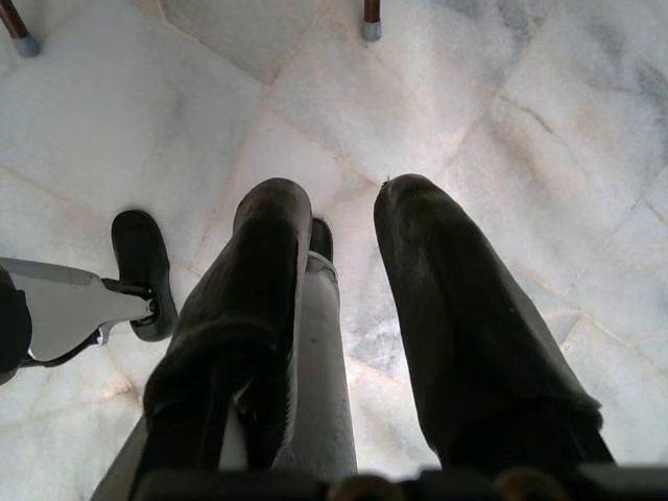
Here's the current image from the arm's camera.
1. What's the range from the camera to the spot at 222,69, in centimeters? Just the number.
60.9
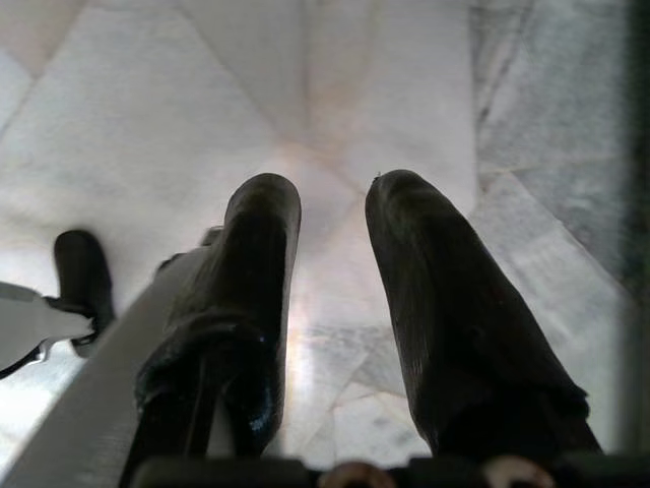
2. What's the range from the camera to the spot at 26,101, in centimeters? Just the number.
60.0
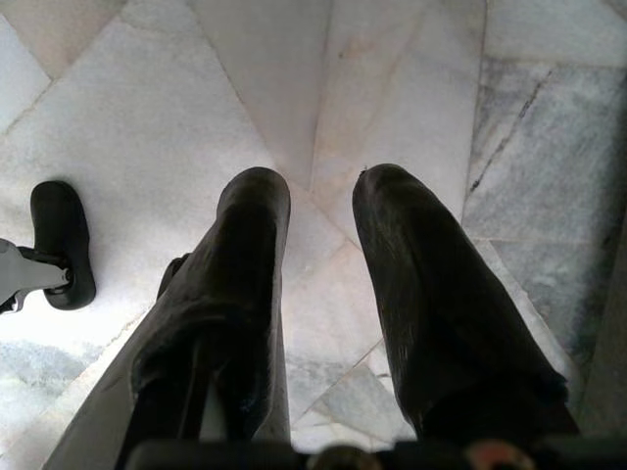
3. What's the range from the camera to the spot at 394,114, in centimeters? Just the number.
62.0
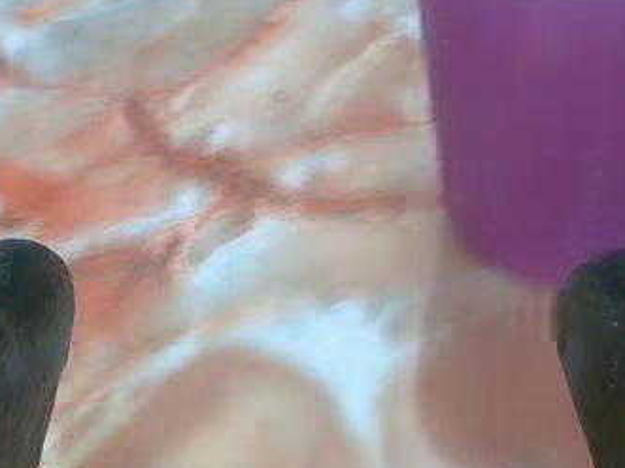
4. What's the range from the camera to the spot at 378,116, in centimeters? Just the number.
25.0
